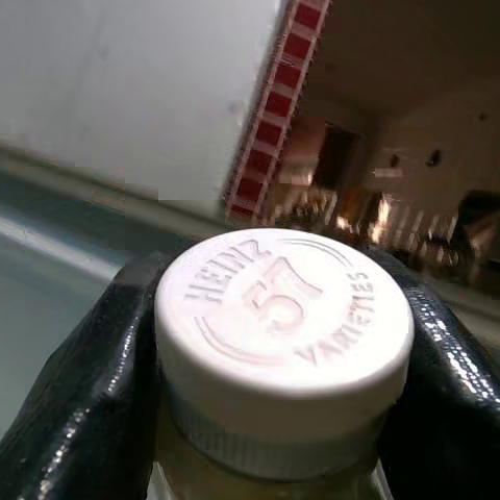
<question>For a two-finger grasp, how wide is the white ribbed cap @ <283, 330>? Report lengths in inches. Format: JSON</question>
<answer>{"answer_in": 1.4}</answer>
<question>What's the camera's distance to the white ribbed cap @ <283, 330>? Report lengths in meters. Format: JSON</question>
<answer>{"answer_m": 0.060}</answer>
